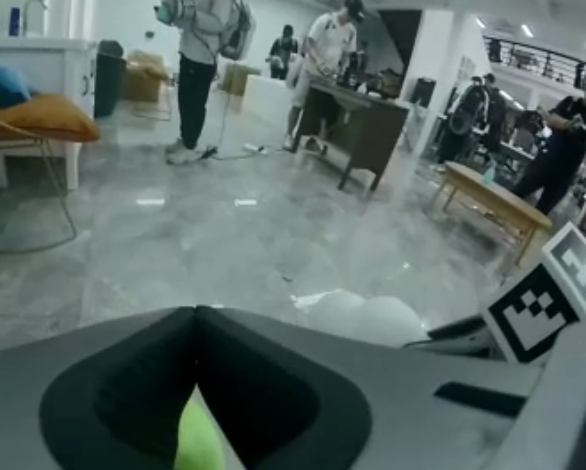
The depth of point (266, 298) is 3.7ft.
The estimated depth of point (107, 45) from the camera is 9.3ft.
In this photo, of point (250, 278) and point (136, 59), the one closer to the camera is point (250, 278).
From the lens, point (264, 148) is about 8.6ft away.
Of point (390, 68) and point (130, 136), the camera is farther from point (390, 68).
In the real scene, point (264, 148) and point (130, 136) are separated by 4.3ft, point to point.
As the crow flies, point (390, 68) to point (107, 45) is 19.7ft.
